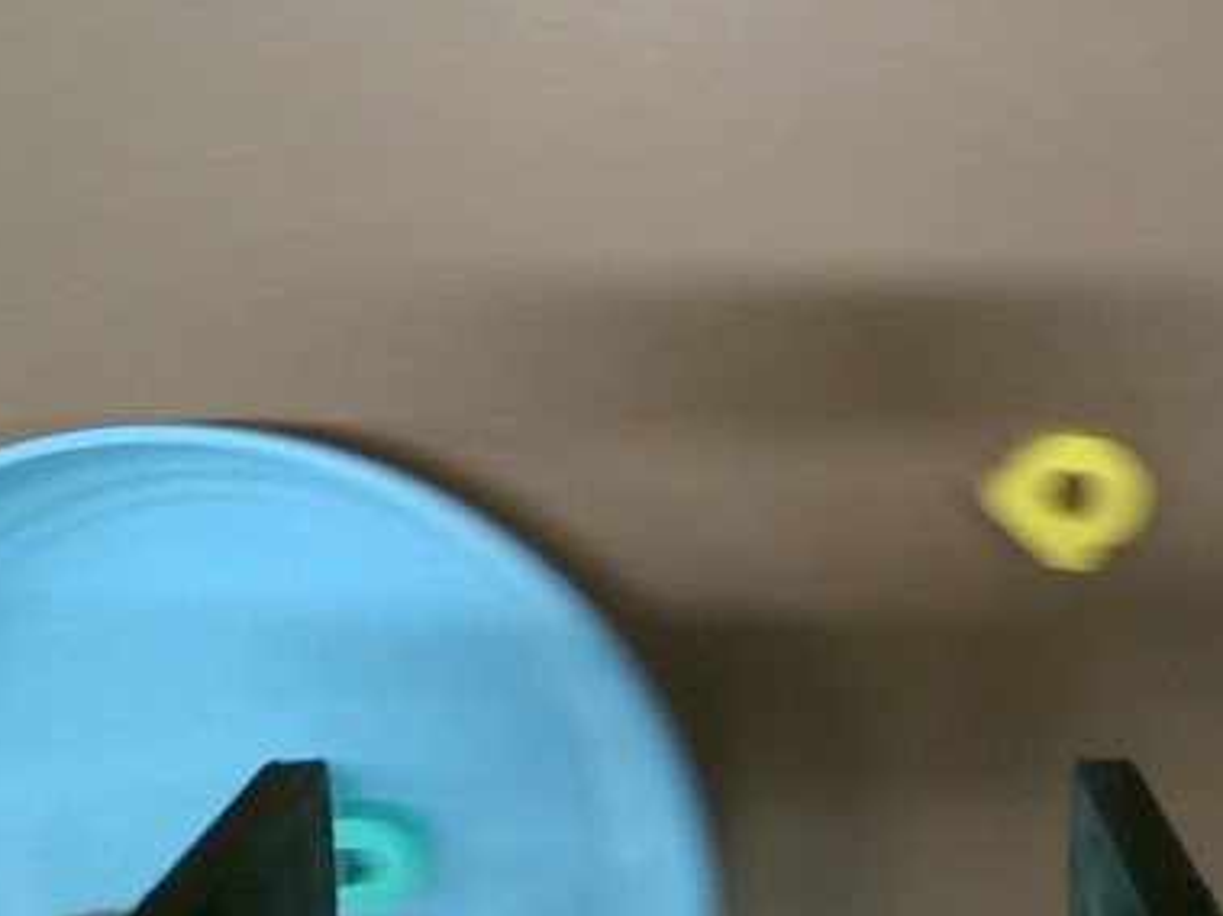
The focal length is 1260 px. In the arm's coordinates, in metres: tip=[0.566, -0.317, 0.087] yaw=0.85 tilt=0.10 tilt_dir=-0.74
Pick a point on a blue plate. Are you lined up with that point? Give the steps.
Blue plate: at (24, 672)
Where the gripper would land: (735, 531)
Offset right in the image ~ -0.148 m
Offset up in the image ~ -0.027 m
Image right, in the arm's axes = (cos(yaw), sin(yaw)) = (cos(0.85), sin(0.85)) = (0.660, 0.751)
Image up, in the arm's axes = (-sin(yaw), cos(yaw)) = (-0.751, 0.660)
Move = offset right * image right + offset up * image up = -0.148 * (0.660, 0.751) + (-0.027) * (-0.751, 0.660) = (-0.077, -0.129) m
New position = tip + move = (0.566, -0.317) + (-0.077, -0.129) = (0.489, -0.446) m
Length of the move = sqrt((-0.077)**2 + (-0.129)**2) = 0.150 m
Lined up (within 0.02 m)? 0.150 >= 0.02, so no
